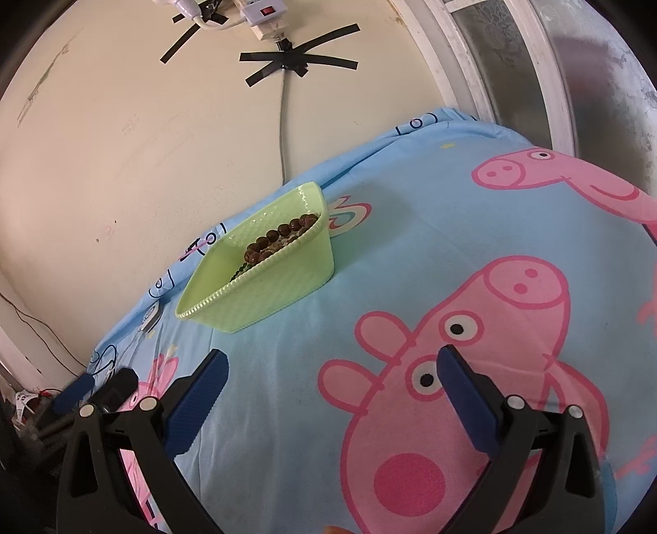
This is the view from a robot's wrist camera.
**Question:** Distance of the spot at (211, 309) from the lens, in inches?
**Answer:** 7.6

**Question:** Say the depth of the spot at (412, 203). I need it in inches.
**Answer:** 9.2

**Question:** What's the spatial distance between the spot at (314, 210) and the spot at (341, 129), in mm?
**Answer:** 217

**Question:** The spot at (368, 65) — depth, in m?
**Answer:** 0.333

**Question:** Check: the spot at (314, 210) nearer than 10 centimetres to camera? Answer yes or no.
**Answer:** no

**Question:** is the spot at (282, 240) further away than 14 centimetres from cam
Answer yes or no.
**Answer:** yes

